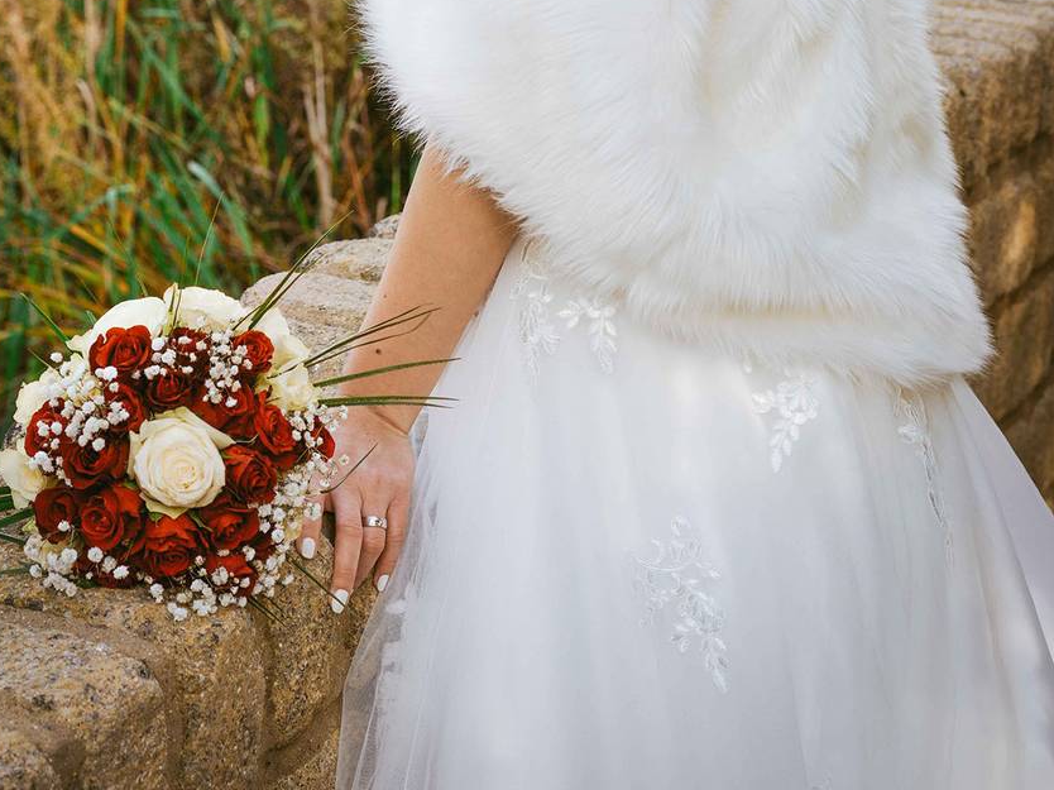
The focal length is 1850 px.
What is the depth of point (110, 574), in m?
1.127
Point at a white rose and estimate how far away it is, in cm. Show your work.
Position in the image: (178, 461)
Opposite edges: (177, 408), (180, 513)
Span in the image = sqrt((180 - 177)^2 + (513 - 408)^2) = 105 px
True span: about 6.2 cm
Distance from the camera = focal length * true span / span in the image = 1850 * 6.2 / 105 = 109.2 cm
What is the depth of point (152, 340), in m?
1.131
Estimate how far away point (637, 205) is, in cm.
111.8
